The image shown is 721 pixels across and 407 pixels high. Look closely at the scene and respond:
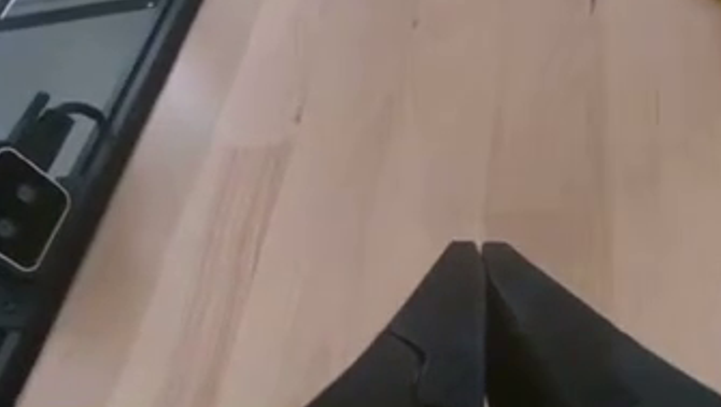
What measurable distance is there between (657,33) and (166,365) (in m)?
0.24

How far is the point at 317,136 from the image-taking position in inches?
12.81

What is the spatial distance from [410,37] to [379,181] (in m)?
0.09

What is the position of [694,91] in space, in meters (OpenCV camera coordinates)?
(0.133, -0.045, 0.268)

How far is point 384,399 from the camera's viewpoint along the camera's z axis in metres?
0.06

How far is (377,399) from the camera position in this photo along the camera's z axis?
0.06 metres

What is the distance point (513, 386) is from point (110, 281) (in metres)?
0.26

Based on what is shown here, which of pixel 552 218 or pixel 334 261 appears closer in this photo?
pixel 552 218

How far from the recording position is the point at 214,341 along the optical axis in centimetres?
28.0

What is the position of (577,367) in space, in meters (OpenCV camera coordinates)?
(0.021, 0.016, 0.068)

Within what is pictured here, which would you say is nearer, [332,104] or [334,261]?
[334,261]

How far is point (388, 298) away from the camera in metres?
0.26

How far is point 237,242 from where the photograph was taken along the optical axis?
304 mm

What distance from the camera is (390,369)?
0.07 meters

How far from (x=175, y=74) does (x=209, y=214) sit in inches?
4.26

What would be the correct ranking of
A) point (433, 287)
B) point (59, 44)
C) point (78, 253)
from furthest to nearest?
point (59, 44) > point (78, 253) > point (433, 287)

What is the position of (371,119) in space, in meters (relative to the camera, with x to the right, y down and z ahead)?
(0.005, -0.038, 0.319)

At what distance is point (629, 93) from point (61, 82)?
184.1 cm

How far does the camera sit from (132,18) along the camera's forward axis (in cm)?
194.0

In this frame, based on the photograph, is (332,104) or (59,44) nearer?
(332,104)

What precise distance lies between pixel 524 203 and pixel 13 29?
2.21 m

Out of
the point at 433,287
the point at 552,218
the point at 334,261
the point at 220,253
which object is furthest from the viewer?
the point at 220,253

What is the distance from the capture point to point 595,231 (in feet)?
0.82
